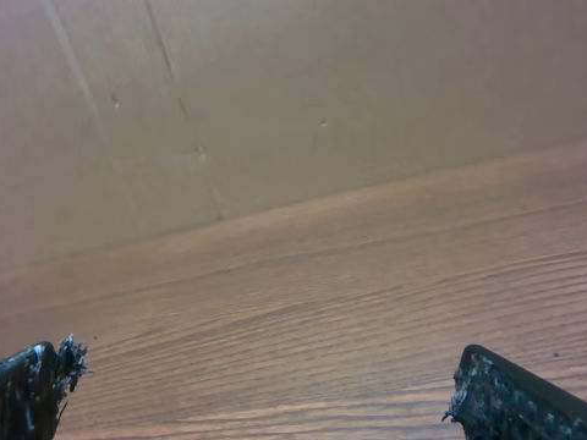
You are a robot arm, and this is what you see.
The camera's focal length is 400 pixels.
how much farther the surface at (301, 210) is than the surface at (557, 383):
32.9 cm.
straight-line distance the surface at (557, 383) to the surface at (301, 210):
38.5 cm.
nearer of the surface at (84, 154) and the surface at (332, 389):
The surface at (332, 389).
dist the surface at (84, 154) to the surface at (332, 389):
52.5 cm.
